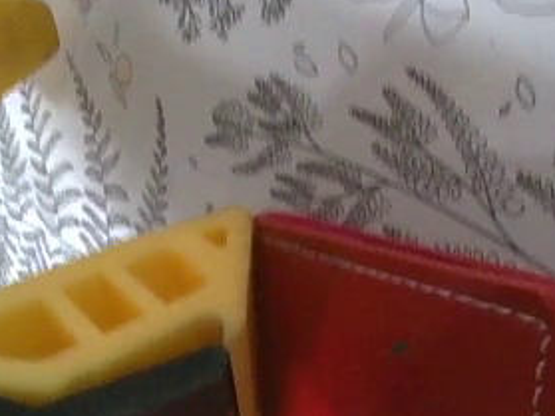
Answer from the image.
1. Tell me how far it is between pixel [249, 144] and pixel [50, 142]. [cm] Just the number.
8.6
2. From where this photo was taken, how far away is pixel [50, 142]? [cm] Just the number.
21.6
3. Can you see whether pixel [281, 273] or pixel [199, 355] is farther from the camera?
pixel [281, 273]
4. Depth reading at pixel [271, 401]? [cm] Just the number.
12.9
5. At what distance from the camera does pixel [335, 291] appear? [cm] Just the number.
11.5
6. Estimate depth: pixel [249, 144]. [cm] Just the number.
15.2
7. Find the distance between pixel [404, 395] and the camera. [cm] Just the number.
10.1
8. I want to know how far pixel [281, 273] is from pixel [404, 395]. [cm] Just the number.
3.2
